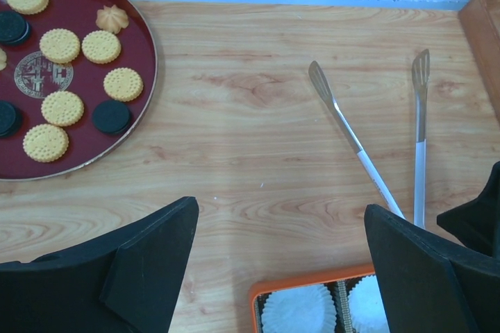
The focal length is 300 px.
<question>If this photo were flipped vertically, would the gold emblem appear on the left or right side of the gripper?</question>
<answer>left</answer>
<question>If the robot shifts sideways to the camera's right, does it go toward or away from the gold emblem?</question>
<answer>away from</answer>
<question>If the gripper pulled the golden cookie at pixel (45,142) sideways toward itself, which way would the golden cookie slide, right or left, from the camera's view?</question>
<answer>right</answer>
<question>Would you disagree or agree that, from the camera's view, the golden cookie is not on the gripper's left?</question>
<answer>disagree</answer>
